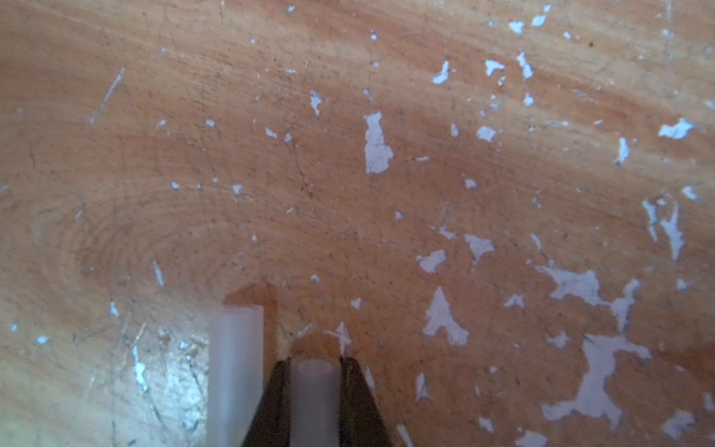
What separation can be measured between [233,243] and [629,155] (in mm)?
135

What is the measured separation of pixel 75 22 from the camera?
0.10 m

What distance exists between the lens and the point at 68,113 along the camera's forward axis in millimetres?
96

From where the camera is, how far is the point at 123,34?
9.9 centimetres

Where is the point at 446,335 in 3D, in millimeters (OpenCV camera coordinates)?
(27, 32, 109)

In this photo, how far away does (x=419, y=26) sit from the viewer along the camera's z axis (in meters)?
0.11

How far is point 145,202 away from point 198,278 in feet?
0.10

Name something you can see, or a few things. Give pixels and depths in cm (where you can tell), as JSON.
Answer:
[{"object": "small clear plastic cap", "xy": [313, 412]}, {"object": "wood-grain tabletop", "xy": [114, 111], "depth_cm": 9.8}]

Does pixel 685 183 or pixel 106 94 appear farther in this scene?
pixel 685 183

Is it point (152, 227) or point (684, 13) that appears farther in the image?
point (684, 13)

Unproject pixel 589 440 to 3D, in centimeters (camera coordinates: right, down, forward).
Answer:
(6.8, 6.0, 11.3)

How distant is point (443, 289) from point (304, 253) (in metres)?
0.05

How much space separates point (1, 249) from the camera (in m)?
0.09

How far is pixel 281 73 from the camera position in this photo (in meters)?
0.11

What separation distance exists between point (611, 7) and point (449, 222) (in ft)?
0.31

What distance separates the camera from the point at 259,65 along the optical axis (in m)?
0.10

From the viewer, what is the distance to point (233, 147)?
10.3 centimetres
